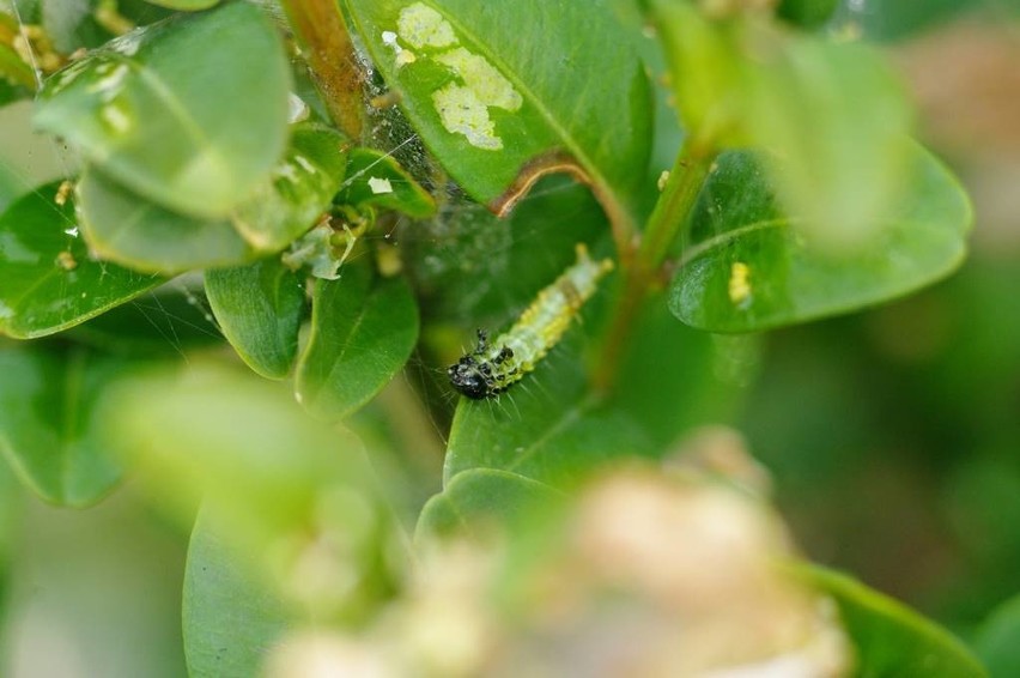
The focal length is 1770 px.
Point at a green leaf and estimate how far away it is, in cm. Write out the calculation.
Pixel: (799, 274)
Edge pixels: (677, 274), (969, 229)
Size in pixels = √((969 - 677)² + (274 - 229)²) = 295 px
Actual size ≈ 1.9 cm
Depth = focal length × actual size / size in pixels = 1770 × 1.9 / 295 = 11.4 cm
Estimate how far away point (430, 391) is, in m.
0.137
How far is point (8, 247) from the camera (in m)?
0.124
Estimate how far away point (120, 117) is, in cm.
10.4
